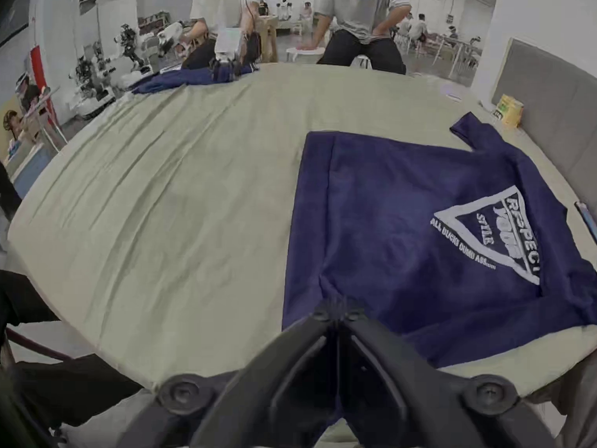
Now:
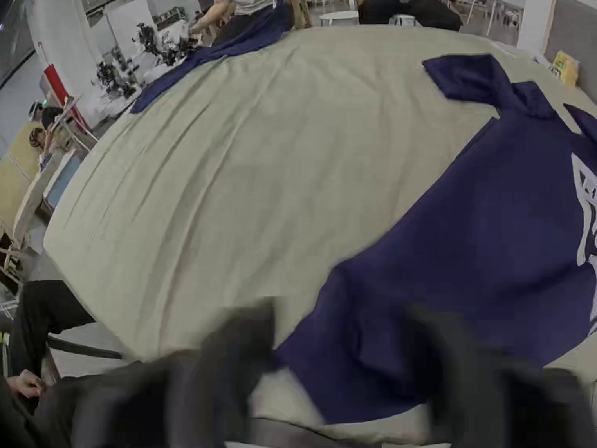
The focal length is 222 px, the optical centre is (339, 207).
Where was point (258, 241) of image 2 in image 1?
[180, 255]
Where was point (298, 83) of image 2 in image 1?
[239, 122]
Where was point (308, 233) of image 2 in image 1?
[215, 253]
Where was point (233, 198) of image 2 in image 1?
[168, 220]
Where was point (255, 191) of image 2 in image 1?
[184, 216]
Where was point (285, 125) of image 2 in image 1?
[218, 162]
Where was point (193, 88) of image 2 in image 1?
[155, 110]
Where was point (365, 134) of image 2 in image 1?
[277, 176]
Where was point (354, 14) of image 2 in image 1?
[321, 50]
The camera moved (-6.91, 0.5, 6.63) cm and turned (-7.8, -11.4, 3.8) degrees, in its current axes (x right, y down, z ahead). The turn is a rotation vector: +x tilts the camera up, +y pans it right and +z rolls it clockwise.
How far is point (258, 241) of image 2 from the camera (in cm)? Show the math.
In image 1: (180, 255)
Lens distortion: too large to triangulate
Depth by eye ≈ 21.5 cm
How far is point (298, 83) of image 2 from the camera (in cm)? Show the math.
In image 1: (239, 122)
Lens distortion: too large to triangulate
Depth by eye ≈ 39.7 cm
